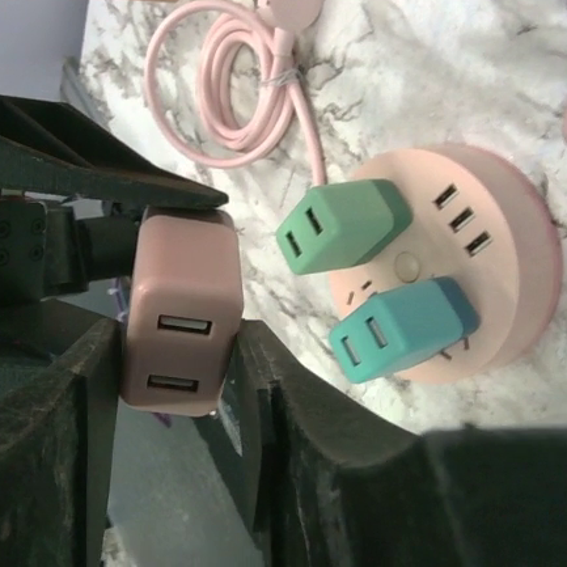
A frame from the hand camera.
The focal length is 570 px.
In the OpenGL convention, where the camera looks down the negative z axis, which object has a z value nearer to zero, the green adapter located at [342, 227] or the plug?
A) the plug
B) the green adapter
A)
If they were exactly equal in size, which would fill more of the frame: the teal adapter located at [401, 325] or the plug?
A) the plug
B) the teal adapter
A)
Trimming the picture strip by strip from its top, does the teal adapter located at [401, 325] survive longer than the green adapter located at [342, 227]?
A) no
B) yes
B)
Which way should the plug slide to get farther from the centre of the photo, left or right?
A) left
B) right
A)
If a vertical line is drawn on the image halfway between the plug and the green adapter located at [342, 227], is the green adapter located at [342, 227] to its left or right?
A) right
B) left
A)
